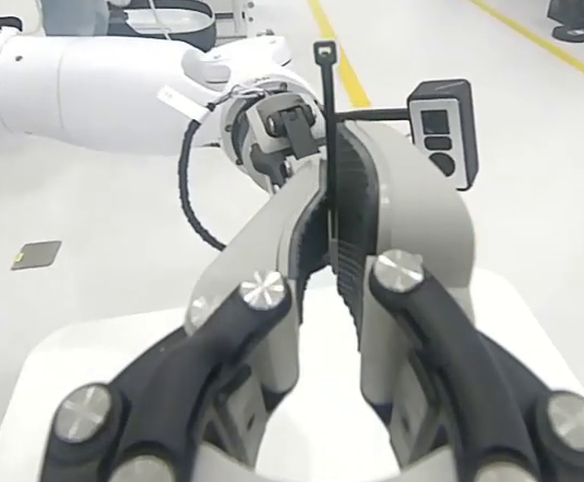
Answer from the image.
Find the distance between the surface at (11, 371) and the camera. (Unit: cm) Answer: 142.5 cm
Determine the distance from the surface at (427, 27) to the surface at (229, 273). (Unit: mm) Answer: 3660 mm
